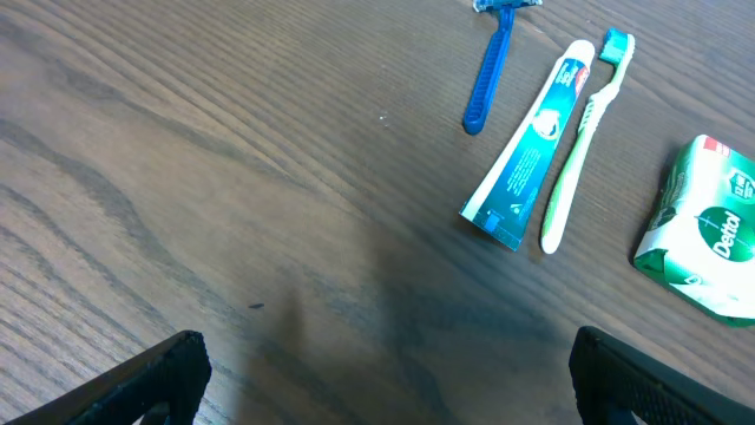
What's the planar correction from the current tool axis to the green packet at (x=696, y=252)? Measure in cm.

The gripper should go 14.5 centimeters right and 2.0 centimeters down.

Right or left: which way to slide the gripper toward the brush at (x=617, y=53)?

The brush at (x=617, y=53)? right.

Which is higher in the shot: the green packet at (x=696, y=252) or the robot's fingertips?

The green packet at (x=696, y=252) is higher in the shot.

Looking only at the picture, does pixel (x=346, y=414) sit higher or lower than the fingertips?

In the picture, pixel (x=346, y=414) appears lower than the fingertips.

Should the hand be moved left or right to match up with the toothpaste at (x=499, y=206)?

It's right for the toothpaste at (x=499, y=206).

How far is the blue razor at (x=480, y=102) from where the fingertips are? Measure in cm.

It's 17.1 centimeters.

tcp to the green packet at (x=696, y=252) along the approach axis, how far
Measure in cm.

About 7.8 centimeters.

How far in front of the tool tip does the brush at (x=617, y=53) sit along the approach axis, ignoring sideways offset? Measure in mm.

203 millimeters more.

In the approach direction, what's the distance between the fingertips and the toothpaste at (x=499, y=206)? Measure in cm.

It's 10.1 centimeters.

